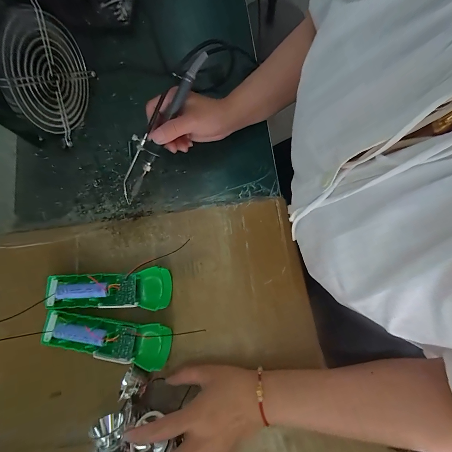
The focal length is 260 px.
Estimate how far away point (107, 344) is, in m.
0.295
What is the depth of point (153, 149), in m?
0.305
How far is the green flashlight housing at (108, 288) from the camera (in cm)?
31.9
